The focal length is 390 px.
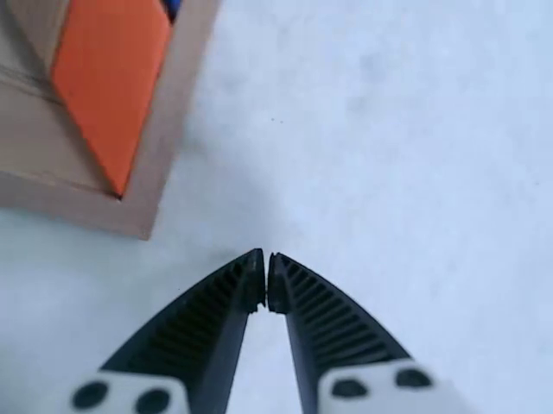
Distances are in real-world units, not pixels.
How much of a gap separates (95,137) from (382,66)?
0.087m

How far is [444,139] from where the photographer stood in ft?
0.428

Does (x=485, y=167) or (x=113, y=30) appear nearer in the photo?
(x=113, y=30)

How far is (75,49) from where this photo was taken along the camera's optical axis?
0.100m

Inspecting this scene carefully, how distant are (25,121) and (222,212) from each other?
0.060 metres

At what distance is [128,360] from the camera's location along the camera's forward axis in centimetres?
8.1

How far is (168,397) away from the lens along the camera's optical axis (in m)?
0.071

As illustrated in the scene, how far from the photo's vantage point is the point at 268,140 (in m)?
0.121

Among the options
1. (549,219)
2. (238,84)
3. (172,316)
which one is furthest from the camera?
(549,219)

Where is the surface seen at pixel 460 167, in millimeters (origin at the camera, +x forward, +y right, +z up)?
(133, 64, 11)

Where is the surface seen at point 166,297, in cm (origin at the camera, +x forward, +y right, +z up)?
(12.7, -3.4, -3.1)

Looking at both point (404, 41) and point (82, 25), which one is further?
point (404, 41)

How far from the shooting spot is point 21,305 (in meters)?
0.120

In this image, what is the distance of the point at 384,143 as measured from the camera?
128mm

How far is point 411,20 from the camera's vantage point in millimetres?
121

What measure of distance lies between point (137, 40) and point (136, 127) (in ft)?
0.072

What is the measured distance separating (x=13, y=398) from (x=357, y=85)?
14.8 centimetres

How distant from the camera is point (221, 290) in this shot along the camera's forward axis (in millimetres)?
105

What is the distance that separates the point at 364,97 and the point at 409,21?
0.026 m

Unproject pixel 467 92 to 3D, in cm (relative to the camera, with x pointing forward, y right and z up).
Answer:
(12.9, 6.4, 3.6)

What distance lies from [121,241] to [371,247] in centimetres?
8.1

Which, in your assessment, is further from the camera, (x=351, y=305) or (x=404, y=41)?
(x=404, y=41)

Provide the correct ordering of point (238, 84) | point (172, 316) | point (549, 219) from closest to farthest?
point (172, 316) → point (238, 84) → point (549, 219)
